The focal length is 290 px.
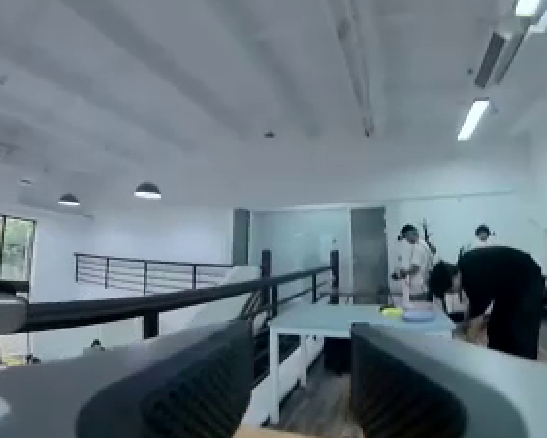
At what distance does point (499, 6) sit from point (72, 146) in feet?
22.987

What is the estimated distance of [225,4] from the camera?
2.269 metres

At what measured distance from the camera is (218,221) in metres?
5.726

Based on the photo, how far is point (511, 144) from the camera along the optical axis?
3.754 meters

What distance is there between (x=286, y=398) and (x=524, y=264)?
2146 mm

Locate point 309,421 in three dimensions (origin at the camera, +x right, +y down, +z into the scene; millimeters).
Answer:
(235, 1518, 1975)

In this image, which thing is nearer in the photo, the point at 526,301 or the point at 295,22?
the point at 526,301

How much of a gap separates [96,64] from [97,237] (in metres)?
5.022

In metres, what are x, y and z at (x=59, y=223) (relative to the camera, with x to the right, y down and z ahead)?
(-5.592, 0.255, 6.843)

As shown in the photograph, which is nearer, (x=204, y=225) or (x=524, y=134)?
(x=524, y=134)

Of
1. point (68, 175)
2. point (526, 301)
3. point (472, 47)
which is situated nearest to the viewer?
point (526, 301)

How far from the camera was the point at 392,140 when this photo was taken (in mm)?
4557

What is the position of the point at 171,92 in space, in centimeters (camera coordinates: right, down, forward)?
(-147.5, -175.8, 379.3)

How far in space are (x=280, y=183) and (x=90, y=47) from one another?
3682mm

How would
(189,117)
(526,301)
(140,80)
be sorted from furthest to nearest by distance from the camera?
1. (189,117)
2. (140,80)
3. (526,301)

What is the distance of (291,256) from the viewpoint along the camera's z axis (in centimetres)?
634.6

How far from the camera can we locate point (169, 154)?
19.849ft

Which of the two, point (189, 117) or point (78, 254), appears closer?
point (189, 117)

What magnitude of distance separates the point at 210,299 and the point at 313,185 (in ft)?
12.759

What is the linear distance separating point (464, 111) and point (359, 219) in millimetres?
3024

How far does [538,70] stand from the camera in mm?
2085

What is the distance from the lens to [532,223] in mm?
3603

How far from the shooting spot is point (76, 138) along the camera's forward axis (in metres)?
4.826
